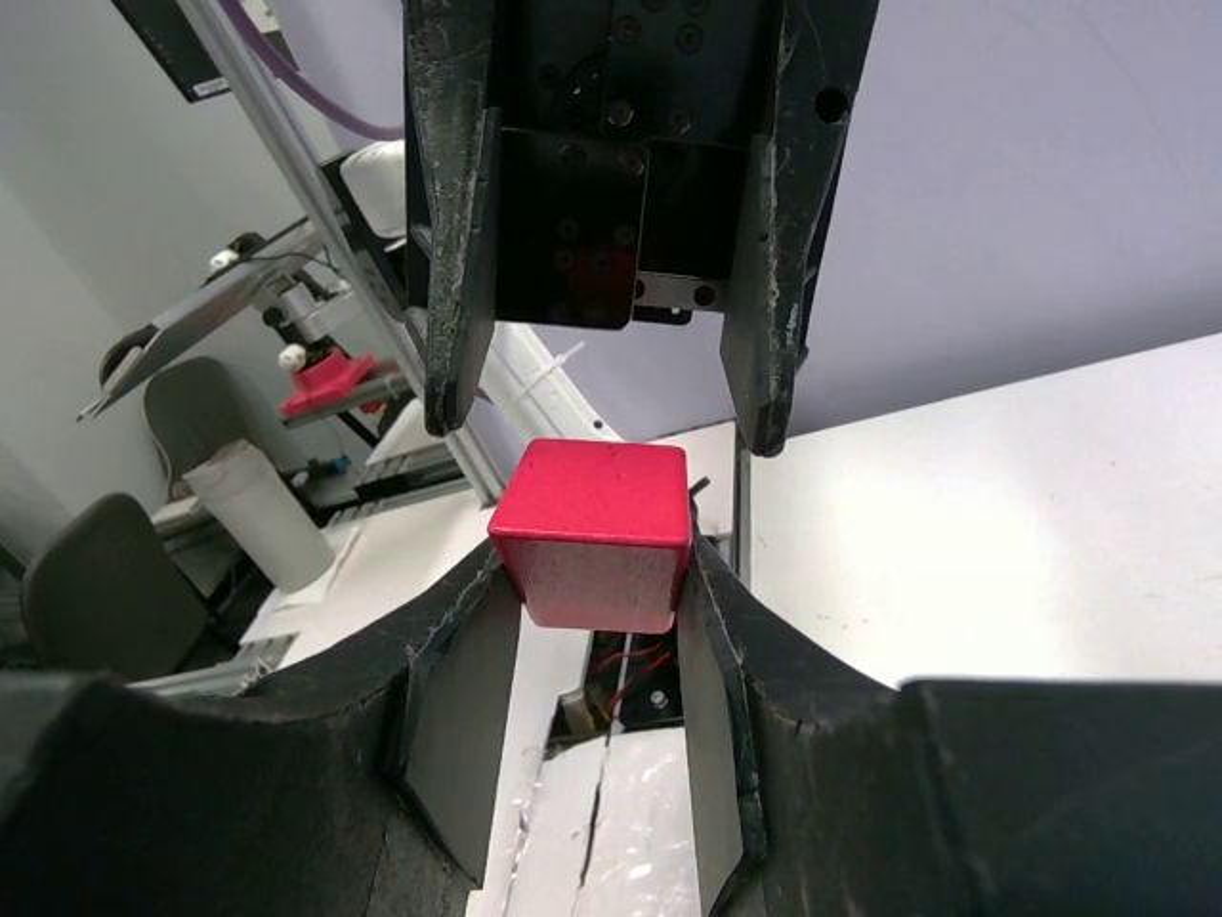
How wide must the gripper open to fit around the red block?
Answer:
31 millimetres.
